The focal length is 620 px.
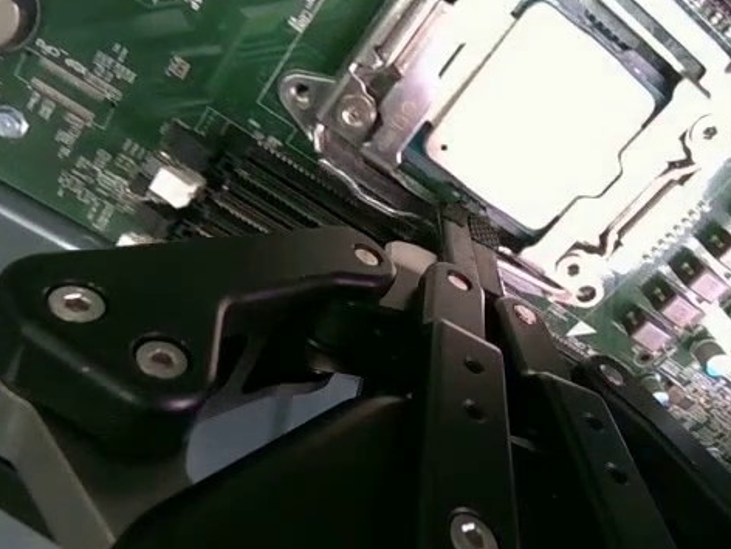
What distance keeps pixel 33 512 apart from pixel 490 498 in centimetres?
5.8

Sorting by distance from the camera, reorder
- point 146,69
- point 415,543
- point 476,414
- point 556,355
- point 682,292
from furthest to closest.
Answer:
point 682,292 > point 146,69 > point 556,355 > point 476,414 > point 415,543

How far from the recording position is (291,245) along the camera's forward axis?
0.108 metres

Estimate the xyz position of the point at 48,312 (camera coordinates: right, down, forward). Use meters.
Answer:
(-0.037, 0.004, 0.073)

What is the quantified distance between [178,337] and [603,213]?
0.112m

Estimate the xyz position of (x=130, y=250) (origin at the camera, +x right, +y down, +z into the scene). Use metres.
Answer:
(-0.033, -0.003, 0.089)

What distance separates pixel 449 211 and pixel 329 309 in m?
0.056

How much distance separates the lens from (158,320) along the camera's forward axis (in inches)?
3.13

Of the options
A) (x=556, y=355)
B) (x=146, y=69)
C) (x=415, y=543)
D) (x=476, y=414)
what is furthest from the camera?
(x=146, y=69)

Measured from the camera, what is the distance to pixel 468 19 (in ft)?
0.418

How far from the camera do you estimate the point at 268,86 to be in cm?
14.3

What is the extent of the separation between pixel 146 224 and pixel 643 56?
0.119 metres

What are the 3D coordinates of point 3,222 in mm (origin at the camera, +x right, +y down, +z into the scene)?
(-88, -13, 153)

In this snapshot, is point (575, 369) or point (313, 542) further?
point (575, 369)

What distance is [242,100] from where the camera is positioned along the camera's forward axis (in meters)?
0.145

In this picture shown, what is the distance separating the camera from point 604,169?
5.68 inches

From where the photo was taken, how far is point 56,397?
7.2 centimetres

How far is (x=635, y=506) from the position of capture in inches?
3.04

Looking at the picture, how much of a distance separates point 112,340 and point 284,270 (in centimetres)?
3.3

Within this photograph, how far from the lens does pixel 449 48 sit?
13.0 cm

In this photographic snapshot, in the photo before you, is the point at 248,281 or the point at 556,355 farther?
the point at 556,355

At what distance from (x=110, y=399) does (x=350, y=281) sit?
0.048m

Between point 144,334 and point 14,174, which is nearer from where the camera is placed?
point 144,334
